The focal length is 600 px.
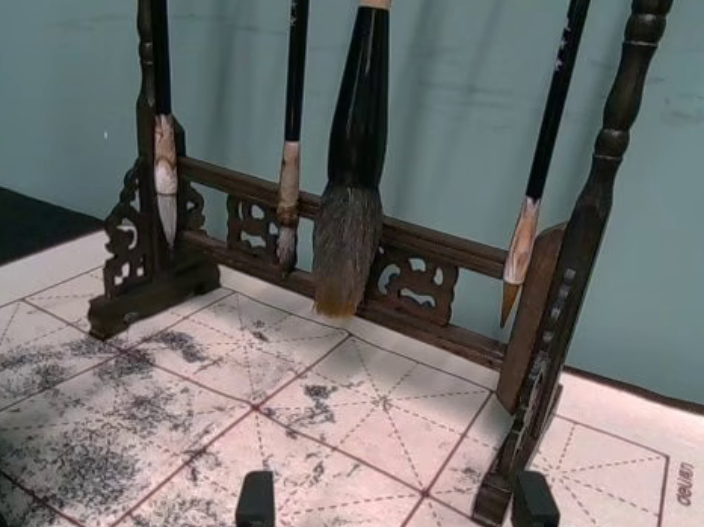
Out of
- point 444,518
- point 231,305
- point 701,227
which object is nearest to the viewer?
point 444,518

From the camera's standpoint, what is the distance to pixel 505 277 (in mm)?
254

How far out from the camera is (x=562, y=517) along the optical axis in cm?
26.0

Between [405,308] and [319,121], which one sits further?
[319,121]

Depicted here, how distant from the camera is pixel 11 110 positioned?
22.21 inches

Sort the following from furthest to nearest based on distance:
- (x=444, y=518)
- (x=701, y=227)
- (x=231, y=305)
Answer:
1. (x=231, y=305)
2. (x=701, y=227)
3. (x=444, y=518)

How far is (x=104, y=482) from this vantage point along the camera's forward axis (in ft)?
0.847

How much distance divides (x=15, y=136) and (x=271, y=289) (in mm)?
320

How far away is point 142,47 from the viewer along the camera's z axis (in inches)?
12.81

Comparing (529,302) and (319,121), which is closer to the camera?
(529,302)

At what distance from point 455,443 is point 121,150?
14.91 inches

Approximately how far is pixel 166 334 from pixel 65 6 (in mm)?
302

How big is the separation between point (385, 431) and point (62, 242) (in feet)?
1.068

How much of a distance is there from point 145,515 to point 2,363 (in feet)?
0.489

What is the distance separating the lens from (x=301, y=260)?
0.389 meters

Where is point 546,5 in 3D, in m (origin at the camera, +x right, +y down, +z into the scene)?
(0.106, -0.141, 0.330)

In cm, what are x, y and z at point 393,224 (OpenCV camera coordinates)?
(2.0, -1.8, 28.6)

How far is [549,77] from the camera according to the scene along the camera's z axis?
1.117ft

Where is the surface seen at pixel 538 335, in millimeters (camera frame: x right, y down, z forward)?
(79, 31, 250)

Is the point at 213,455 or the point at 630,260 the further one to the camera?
the point at 630,260

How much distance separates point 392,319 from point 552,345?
84mm

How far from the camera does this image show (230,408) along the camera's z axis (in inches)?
12.28

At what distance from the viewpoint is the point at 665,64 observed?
0.311 metres
